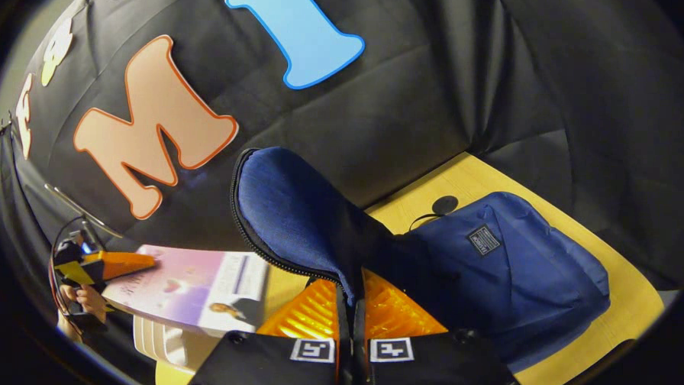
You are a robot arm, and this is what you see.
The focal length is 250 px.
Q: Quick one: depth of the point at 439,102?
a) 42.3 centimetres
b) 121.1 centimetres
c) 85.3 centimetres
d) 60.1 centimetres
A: a
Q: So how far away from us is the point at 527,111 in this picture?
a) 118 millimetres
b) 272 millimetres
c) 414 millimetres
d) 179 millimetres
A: c
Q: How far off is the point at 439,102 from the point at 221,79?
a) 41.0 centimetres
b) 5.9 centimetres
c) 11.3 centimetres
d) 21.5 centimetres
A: a
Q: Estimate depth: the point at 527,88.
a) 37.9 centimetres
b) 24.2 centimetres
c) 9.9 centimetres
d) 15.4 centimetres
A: a
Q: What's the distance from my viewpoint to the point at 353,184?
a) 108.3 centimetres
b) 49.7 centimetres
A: b
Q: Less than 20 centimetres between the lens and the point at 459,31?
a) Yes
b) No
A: b
